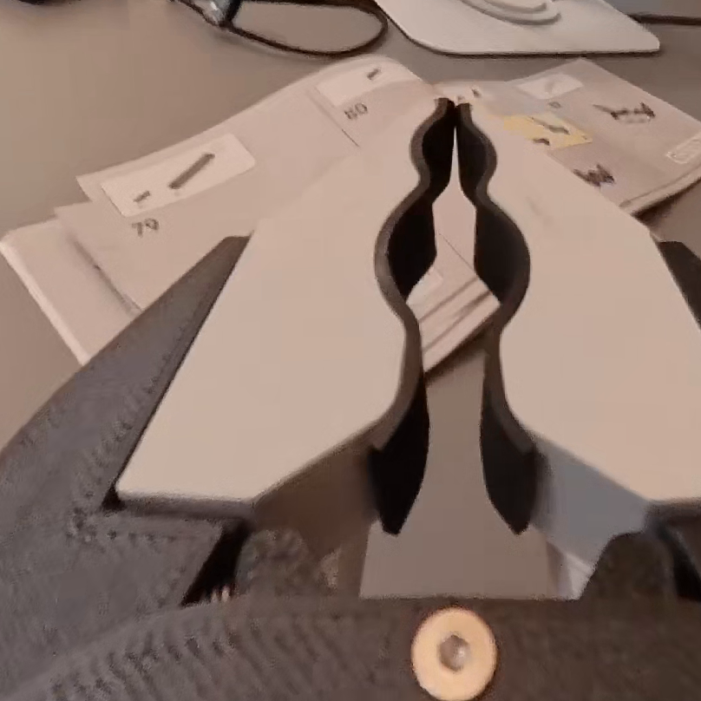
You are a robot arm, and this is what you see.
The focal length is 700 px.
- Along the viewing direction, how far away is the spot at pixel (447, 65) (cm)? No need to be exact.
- about 41 centimeters
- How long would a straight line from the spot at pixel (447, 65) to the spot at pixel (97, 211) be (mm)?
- about 241 millimeters
